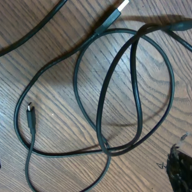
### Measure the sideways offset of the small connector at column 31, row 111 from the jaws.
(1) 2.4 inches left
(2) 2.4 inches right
1

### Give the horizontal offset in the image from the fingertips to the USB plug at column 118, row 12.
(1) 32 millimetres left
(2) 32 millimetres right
2

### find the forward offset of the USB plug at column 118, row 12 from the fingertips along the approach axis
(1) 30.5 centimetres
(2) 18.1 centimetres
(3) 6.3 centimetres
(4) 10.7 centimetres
4

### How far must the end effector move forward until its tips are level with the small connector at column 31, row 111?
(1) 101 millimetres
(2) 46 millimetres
1

